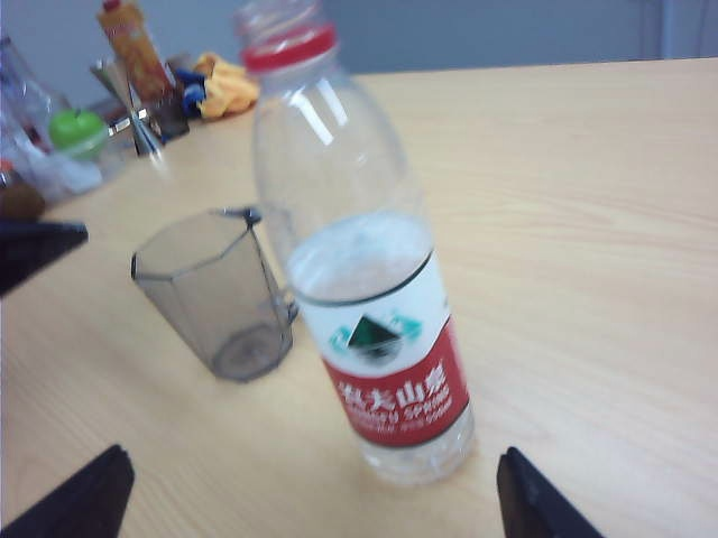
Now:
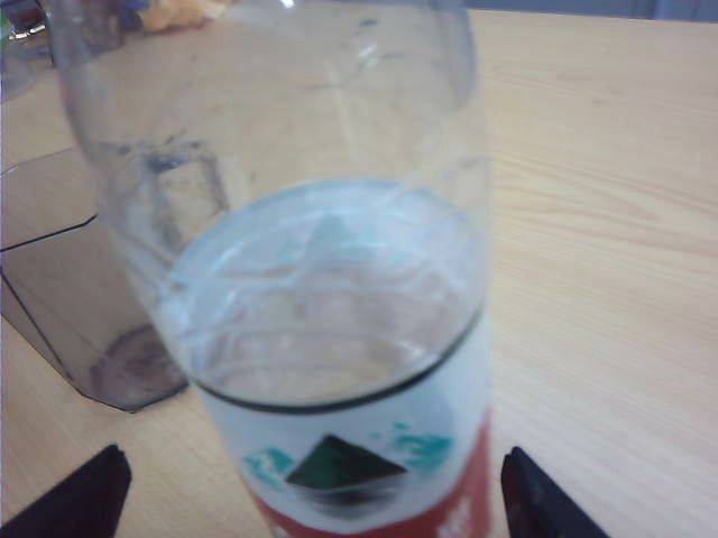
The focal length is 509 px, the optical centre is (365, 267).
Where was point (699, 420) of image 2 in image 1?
[620, 350]
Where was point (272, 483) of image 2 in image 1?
[341, 351]
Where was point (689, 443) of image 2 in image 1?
[612, 364]
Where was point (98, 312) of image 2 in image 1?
[226, 311]
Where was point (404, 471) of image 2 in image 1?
[400, 338]
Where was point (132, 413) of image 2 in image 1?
[244, 384]
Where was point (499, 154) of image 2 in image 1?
[492, 185]
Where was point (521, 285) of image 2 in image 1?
[505, 278]
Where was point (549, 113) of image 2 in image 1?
[531, 149]
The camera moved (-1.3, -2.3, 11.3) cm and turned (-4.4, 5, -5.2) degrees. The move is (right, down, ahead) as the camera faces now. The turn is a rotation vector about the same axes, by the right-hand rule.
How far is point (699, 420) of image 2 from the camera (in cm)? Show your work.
Match in image 1: (620, 350)
Lens distortion: small
With the camera's turn undone = (620, 350) rotated by (4.4, -5, 5.2) degrees = (558, 328)
Shift in x = 558 - 699 = -141 px
Pixels from centre = 558 - 365 = 193 px
Depth = (focal length * move right - pixels from centre * move ahead) / shift = (509 * (-1.3) - 193 * 11.3) / (-141) = (-661.7 - 2180.9) / (-141) = -2842.6 / (-141) = 20.2 cm
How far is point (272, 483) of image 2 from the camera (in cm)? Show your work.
Match in image 1: (341, 351)
Lens distortion: small
With the camera's turn undone = (341, 351) rotated by (4.4, -5, 5.2) degrees = (291, 307)
Shift in y = 307 - 483 = -176 px
Pixels from centre = 307 - 267 = 40 px
Depth = (focal length * move down - pixels from centre * move ahead) / shift = (509 * (-2.3) - 40 * 11.3) / (-176) = (-1170.7 - 452) / (-176) = -1622.7 / (-176) = 9.2 cm
